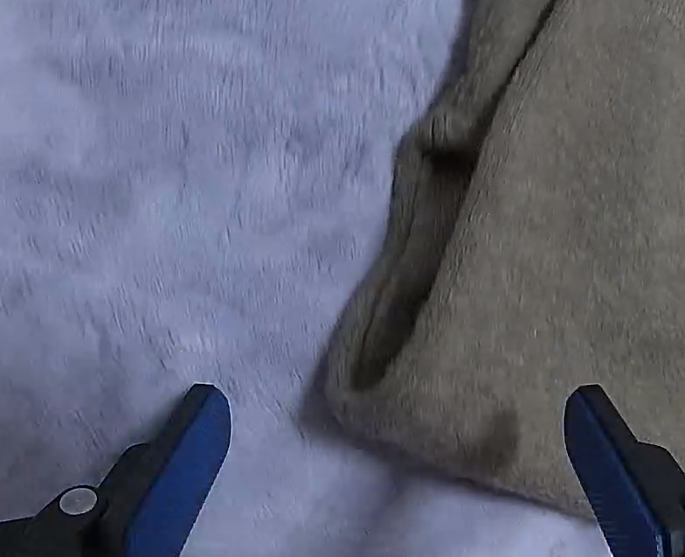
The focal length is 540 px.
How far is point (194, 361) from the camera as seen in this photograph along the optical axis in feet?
0.38

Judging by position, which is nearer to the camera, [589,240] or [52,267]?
[52,267]

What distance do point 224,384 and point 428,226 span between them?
0.07 m

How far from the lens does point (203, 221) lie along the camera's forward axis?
0.12 meters

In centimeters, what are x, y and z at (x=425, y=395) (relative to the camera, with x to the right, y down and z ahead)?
(2.1, 3.0, 13.3)

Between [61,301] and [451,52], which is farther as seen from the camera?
[451,52]

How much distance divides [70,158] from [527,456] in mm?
146

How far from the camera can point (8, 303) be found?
0.321 feet

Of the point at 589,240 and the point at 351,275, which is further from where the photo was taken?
the point at 589,240

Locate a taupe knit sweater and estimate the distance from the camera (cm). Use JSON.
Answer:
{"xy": [610, 212], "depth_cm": 16.4}

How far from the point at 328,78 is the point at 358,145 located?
19mm

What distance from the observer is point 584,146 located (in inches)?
6.32

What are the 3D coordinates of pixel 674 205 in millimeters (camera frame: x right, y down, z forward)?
(131, -27, 182)

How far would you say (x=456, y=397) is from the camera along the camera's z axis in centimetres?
13.7

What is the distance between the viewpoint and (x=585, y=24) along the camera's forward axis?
6.49 inches

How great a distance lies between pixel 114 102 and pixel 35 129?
1.9 centimetres

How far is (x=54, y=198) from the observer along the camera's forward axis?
0.10 meters

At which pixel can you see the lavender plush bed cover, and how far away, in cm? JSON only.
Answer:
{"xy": [42, 90], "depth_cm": 10.0}

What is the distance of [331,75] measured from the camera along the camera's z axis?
0.13 meters
